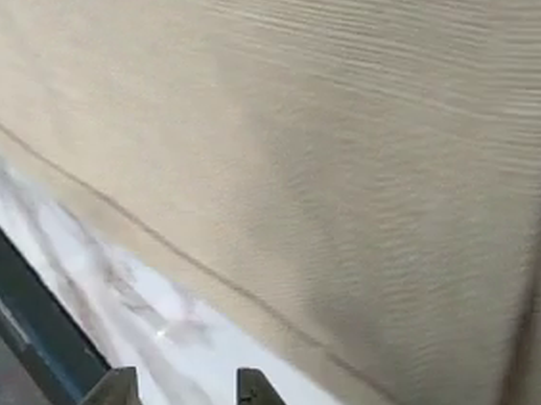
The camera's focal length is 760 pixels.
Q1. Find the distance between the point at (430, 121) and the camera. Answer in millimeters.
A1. 106 millimeters

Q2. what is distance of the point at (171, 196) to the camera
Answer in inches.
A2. 7.2 inches

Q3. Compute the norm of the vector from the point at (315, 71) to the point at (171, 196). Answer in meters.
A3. 0.073 meters

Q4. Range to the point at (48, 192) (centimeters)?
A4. 25.4 centimeters

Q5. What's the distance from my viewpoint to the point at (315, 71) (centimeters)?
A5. 11.9 centimeters

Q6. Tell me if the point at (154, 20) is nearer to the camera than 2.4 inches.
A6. no

